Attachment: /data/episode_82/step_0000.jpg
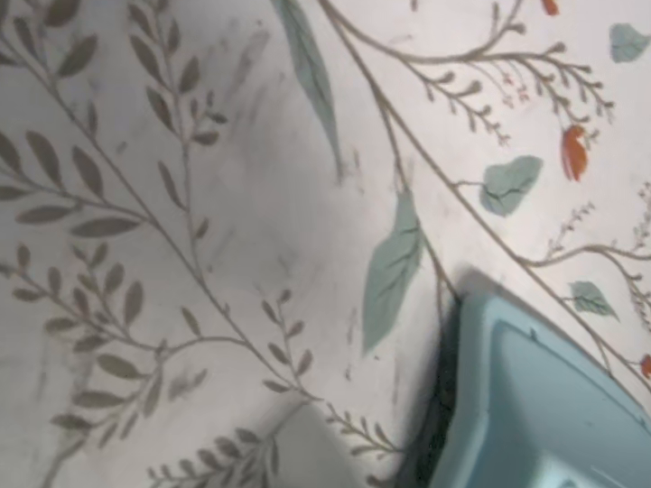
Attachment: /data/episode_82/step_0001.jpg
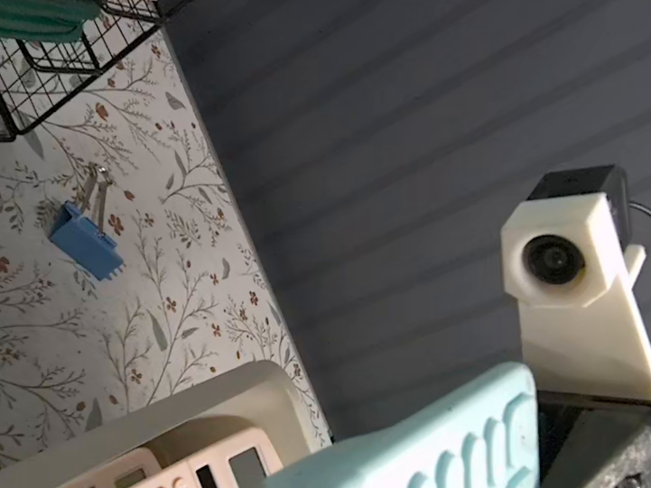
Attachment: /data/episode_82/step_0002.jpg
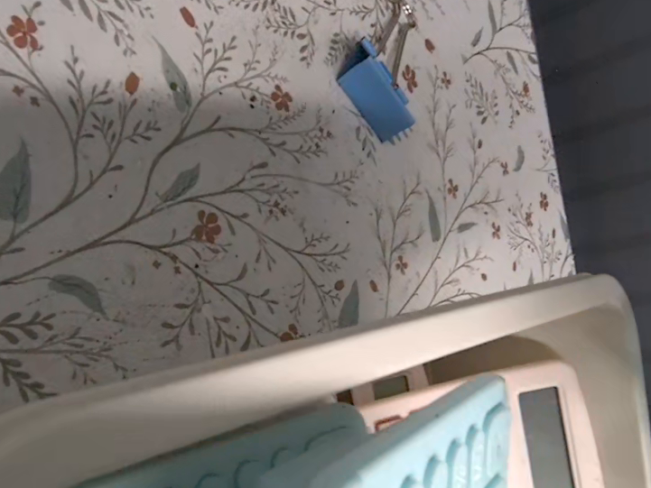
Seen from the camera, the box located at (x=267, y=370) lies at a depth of 12.5 centimeters.
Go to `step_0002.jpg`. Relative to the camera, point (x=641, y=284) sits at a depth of 62.9 centimeters.
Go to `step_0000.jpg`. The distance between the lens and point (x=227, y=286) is 12.4 centimeters.
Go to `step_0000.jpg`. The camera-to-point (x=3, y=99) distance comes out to 10.1 centimeters.
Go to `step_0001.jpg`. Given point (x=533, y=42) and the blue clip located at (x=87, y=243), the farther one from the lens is point (x=533, y=42).
